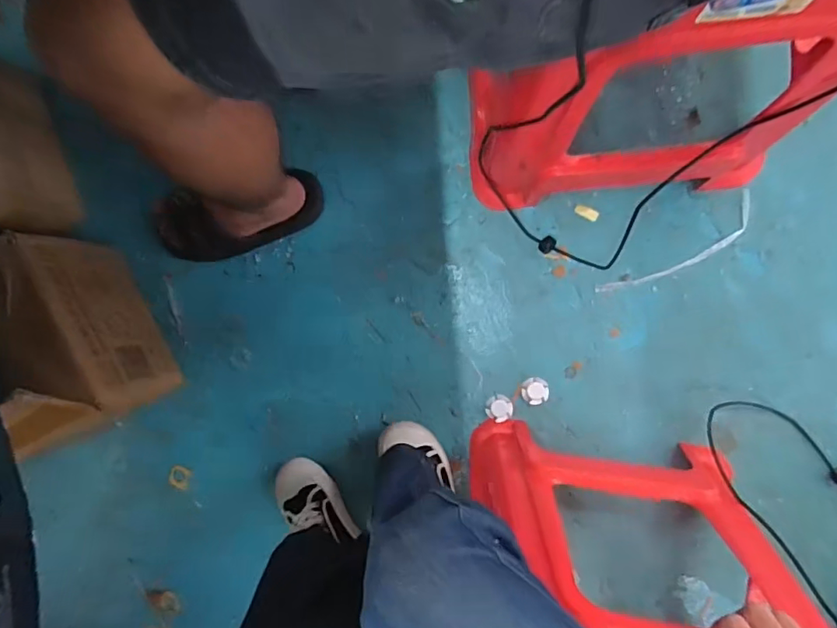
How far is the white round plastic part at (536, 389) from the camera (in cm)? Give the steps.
Opposite edges: (520, 391), (549, 391)
Physical size ≈ 4.4 cm
Apparent size = 549 - 520 = 29 px
Focal length ≈ 540 px
Distance from the camera = focal length × physical size / apparent size = 540 × 4.4 / 29 = 81.9 cm
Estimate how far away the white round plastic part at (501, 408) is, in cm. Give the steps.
Opposite edges: (485, 408), (513, 408)
Physical size ≈ 4.3 cm
Apparent size = 513 - 485 = 28 px
Distance from the camera = focal length × physical size / apparent size = 540 × 4.3 / 28 = 82.9 cm
